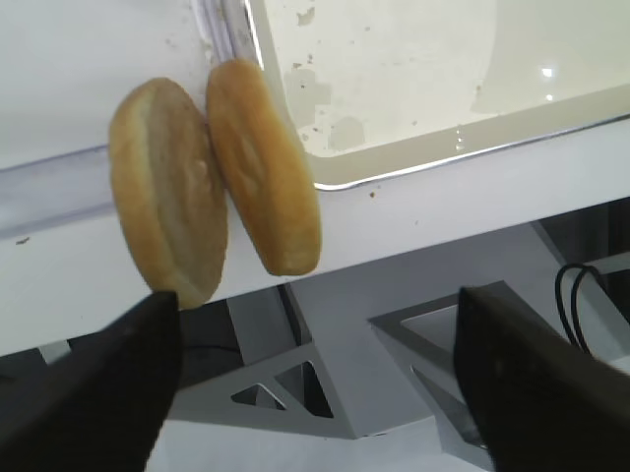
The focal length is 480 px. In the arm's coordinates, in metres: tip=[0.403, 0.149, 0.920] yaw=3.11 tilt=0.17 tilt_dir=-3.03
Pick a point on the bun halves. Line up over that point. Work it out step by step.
Bun halves: at (212, 181)
Spot straight below the gripper: (291, 242)
Gap right in the image ≈ -0.027 m
Gap up in the image ≈ 0.007 m
Image right, in the arm's axes = (cos(yaw), sin(yaw)) = (cos(3.11), sin(3.11)) = (-1.000, 0.032)
Image up, in the arm's axes = (-sin(yaw), cos(yaw)) = (-0.032, -1.000)
Move = gap right × image right + gap up × image up = -0.027 × (-1.000, 0.032) + 0.007 × (-0.032, -1.000) = (0.027, -0.008) m
Goal = tip + move = (0.403, 0.149) + (0.027, -0.008) = (0.430, 0.141) m
Length of the move = √(0.027² + (-0.008)²) = 0.028 m
Lined up before moving (within 0.02 m)? 0.028 ≥ 0.02, so no
